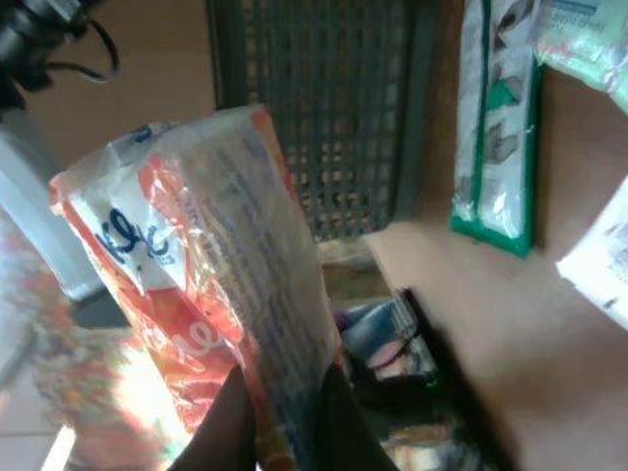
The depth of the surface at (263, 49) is 50.5 centimetres.
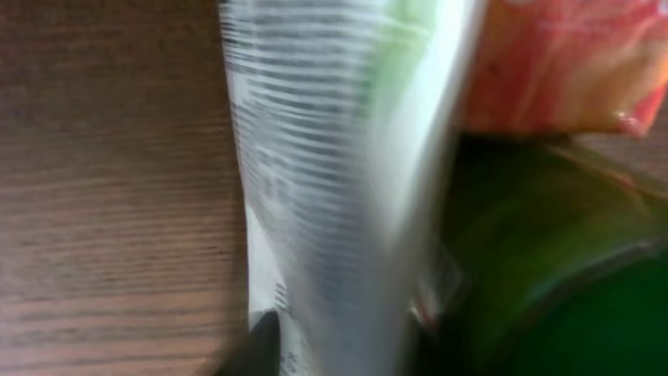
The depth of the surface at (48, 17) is 9.2 centimetres.
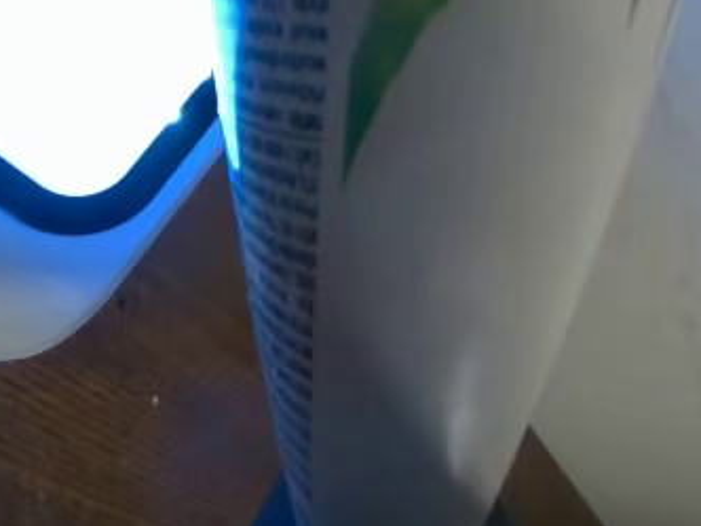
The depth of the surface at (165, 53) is 11.9 centimetres.
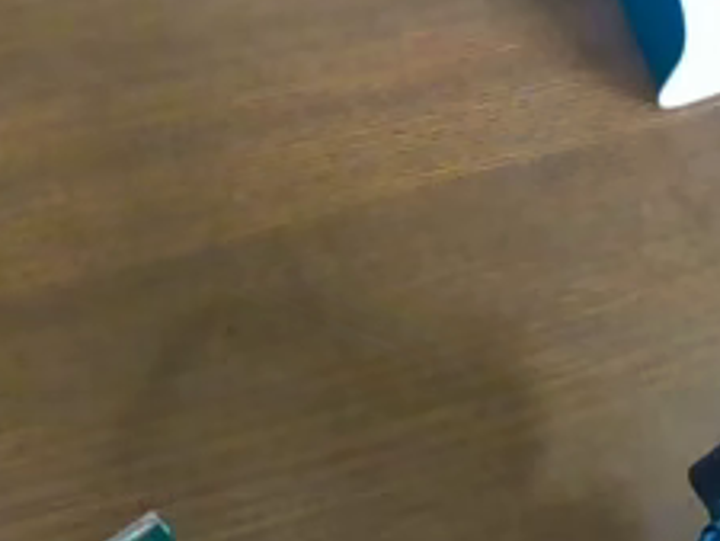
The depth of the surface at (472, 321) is 39.5 centimetres.
